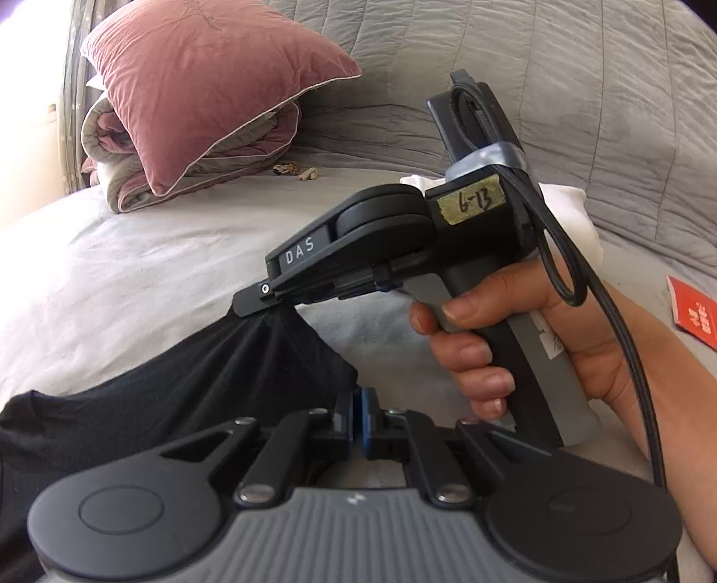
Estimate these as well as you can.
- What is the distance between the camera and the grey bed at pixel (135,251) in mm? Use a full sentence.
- From where the picture was taken, the grey bed at pixel (135,251) is about 344 millimeters away.
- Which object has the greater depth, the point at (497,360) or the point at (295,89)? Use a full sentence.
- Of the pair the point at (497,360) and the point at (295,89), the one farther out is the point at (295,89).
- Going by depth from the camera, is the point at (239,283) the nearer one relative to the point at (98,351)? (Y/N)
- N
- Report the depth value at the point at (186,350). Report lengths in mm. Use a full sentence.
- The point at (186,350) appears at a camera distance of 195 millimeters.
